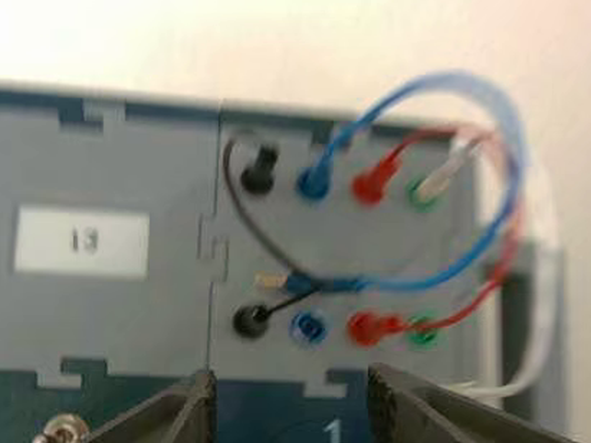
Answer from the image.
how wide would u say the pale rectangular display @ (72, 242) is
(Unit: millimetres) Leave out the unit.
25
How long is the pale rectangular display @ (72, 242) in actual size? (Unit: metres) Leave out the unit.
0.049
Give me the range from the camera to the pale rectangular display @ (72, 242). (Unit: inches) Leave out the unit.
9.3
